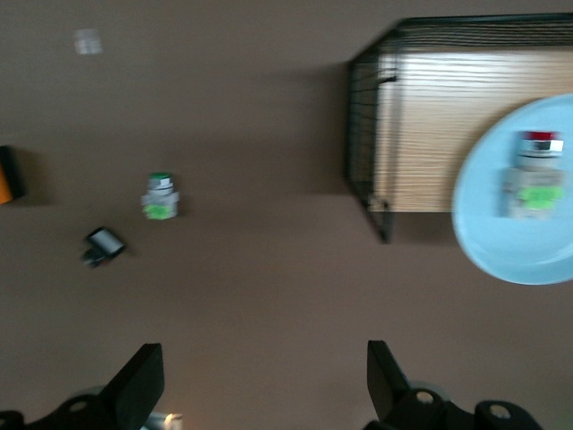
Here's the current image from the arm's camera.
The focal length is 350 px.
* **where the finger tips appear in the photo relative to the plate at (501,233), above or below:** below
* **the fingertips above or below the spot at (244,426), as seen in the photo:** above
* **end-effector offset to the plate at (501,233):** right: 0.228 m, up: 0.031 m and forward: 0.194 m
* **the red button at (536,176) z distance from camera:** 0.312 m
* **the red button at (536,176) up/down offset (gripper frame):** up: 0.088 m
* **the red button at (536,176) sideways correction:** right: 0.234 m
